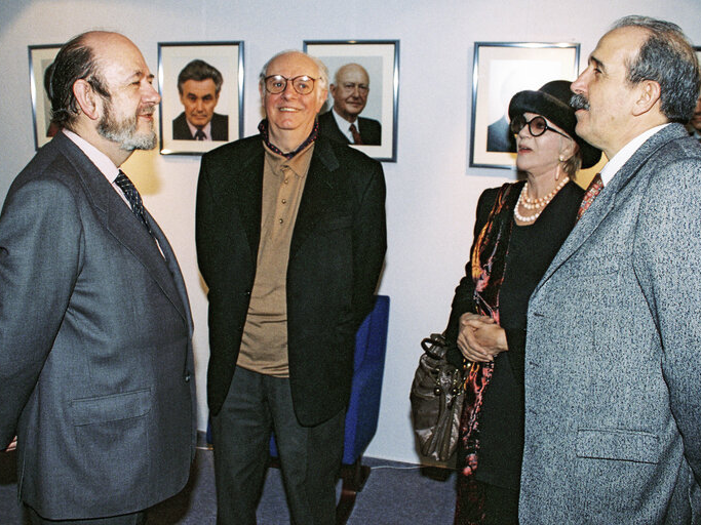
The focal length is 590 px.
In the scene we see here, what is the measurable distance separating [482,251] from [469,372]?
448mm

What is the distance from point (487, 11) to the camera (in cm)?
325

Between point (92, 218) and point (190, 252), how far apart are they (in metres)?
2.30

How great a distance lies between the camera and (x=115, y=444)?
1.65 meters

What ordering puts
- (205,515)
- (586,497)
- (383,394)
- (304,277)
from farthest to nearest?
(383,394) → (205,515) → (304,277) → (586,497)

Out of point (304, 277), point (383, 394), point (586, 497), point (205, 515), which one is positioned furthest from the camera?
point (383, 394)

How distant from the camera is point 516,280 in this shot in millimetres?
2014

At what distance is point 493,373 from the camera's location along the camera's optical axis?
6.63 ft

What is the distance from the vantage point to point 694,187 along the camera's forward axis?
50.3 inches

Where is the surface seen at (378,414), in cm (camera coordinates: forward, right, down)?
(354, 17, 92)

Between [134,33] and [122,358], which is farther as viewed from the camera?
[134,33]

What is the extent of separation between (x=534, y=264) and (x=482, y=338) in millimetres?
309

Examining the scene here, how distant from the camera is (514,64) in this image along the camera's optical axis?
127 inches

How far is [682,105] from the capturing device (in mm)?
1513

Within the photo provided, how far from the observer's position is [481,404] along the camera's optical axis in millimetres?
2032

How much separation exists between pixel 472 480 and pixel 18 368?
1.47 meters

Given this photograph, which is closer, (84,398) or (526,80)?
(84,398)

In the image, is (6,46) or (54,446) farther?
(6,46)

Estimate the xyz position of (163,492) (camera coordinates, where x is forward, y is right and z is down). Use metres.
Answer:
(1.77, -0.56, 0.69)

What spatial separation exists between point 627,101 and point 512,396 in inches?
38.8

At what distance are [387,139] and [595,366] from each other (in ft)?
7.53

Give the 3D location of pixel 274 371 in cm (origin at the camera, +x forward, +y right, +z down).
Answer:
(226, -29, 42)

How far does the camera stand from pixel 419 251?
3.52m
